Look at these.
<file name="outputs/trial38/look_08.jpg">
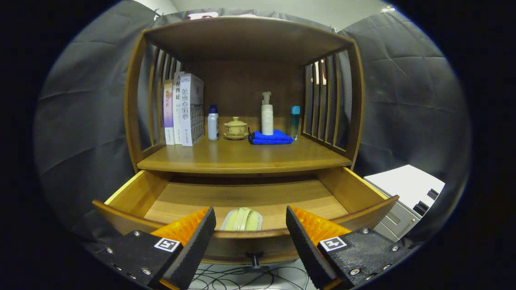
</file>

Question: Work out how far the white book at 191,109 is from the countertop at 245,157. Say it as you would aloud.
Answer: Nine inches

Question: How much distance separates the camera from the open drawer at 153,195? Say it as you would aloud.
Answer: Twelve inches

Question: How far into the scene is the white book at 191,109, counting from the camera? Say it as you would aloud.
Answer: Sixteen inches

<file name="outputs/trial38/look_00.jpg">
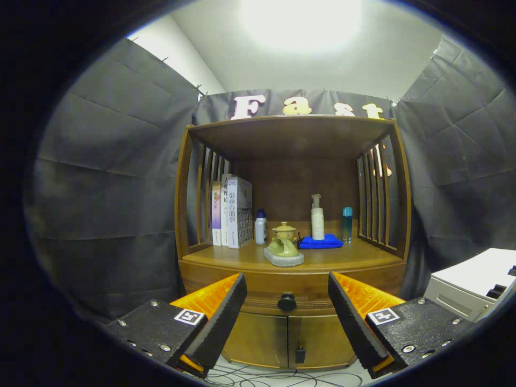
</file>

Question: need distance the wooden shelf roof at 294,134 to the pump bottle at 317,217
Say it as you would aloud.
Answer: Thirteen inches

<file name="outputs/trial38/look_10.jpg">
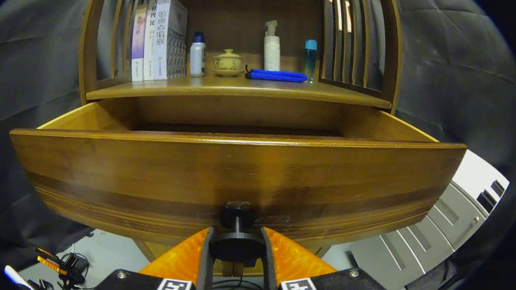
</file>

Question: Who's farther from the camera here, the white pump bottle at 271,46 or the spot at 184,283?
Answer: The white pump bottle at 271,46

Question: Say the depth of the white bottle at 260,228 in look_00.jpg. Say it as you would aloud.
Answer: Twenty-two inches

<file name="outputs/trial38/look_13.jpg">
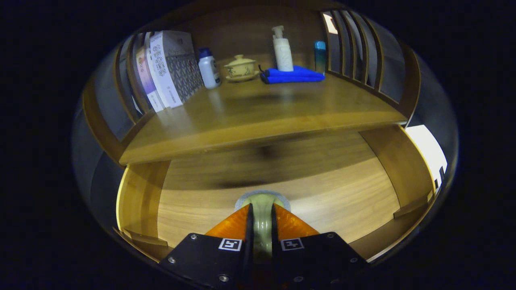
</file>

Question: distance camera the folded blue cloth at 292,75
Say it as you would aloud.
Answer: Nine inches

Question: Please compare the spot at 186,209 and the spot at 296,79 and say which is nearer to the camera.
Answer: The spot at 186,209

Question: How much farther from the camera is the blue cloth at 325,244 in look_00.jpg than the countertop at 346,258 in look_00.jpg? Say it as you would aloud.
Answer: Five inches

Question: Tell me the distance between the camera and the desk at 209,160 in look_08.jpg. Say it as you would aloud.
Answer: Thirteen inches

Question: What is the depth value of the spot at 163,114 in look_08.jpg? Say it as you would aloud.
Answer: Fifteen inches

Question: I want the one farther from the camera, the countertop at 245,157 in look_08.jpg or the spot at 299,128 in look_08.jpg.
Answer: The spot at 299,128 in look_08.jpg

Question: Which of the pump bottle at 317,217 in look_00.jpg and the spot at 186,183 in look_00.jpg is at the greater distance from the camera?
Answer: The pump bottle at 317,217 in look_00.jpg

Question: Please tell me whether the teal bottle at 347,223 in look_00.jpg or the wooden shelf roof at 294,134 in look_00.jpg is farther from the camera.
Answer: The teal bottle

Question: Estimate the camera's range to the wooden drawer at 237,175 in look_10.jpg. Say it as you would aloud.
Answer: Five inches

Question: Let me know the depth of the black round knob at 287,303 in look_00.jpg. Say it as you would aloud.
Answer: Eleven inches

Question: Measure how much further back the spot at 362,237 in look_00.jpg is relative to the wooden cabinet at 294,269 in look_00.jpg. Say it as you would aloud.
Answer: Eight inches

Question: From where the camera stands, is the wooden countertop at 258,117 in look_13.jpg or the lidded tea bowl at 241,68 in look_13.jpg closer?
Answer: The wooden countertop

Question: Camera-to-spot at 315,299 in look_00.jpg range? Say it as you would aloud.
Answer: Twelve inches

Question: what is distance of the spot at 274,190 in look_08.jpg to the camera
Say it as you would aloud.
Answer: Sixteen inches

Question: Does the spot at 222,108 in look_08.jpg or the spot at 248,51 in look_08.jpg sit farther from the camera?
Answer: The spot at 222,108 in look_08.jpg

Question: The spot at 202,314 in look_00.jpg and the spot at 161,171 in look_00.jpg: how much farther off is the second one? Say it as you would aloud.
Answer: Thirty-six inches

